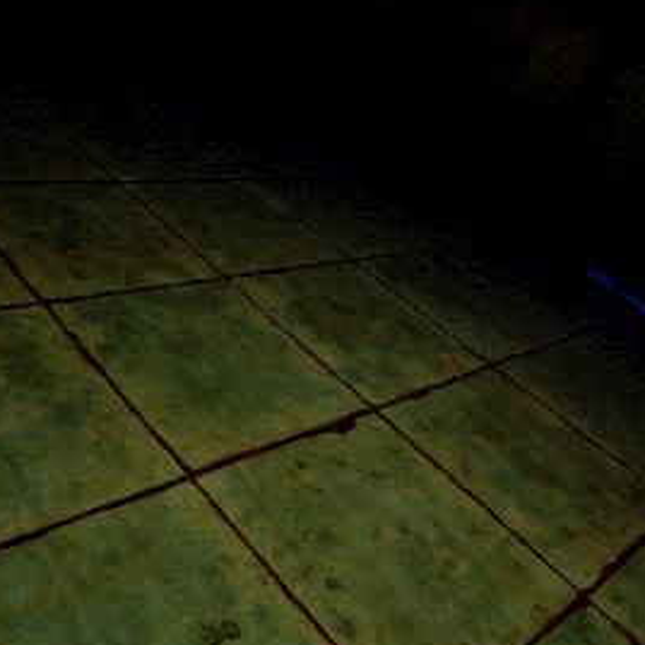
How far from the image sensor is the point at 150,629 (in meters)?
2.23

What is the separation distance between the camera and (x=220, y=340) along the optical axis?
3.64 meters

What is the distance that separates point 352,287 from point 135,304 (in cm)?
152

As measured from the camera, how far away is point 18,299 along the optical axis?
3.27 meters

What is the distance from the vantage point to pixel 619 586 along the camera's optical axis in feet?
10.8

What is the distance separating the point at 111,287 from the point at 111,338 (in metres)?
0.42

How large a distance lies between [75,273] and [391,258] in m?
2.36

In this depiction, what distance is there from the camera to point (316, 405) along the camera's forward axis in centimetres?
350

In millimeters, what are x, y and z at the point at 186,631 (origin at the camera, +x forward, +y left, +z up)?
(2280, 412, -898)

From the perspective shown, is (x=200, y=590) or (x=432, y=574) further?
(x=432, y=574)

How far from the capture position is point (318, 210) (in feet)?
18.3

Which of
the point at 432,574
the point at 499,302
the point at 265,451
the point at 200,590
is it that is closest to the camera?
the point at 200,590

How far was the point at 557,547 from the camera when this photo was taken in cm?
334

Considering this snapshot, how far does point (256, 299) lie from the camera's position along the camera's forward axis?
4.10 m

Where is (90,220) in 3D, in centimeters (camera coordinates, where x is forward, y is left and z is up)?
(413, 131, 57)

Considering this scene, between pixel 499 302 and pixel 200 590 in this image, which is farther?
pixel 499 302

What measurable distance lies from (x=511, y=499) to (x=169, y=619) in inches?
68.7

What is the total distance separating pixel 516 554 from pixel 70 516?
68.9 inches

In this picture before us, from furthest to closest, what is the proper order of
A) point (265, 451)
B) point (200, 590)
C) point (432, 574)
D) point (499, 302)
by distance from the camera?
point (499, 302) → point (265, 451) → point (432, 574) → point (200, 590)

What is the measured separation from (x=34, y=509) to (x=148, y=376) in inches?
34.9

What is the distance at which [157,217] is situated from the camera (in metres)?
4.47

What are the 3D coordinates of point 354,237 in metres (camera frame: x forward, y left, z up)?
(5.40, -0.20, 0.61)
